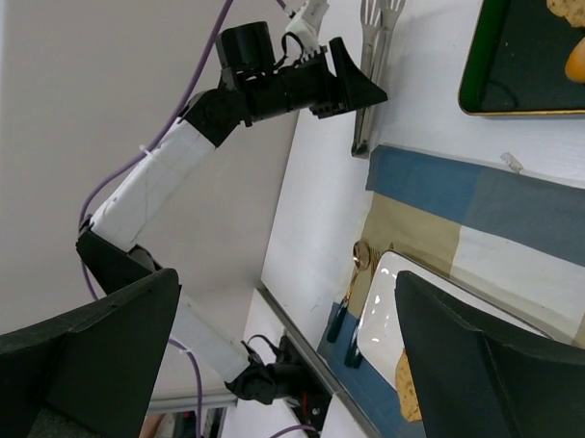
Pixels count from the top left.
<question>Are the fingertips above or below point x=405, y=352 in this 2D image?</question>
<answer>above</answer>
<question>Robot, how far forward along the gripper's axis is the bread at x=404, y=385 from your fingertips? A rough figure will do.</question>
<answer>2 inches</answer>
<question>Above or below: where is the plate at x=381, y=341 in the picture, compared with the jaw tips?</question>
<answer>below</answer>
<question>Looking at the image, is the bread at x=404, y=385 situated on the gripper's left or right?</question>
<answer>right</answer>
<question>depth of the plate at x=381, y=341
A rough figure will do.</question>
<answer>20 inches</answer>
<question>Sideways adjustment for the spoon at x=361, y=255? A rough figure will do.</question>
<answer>4 inches to the right</answer>
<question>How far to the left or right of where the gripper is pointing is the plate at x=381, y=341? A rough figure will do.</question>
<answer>4 inches to the right</answer>
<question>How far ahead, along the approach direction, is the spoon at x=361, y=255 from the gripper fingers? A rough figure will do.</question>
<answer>10 inches</answer>
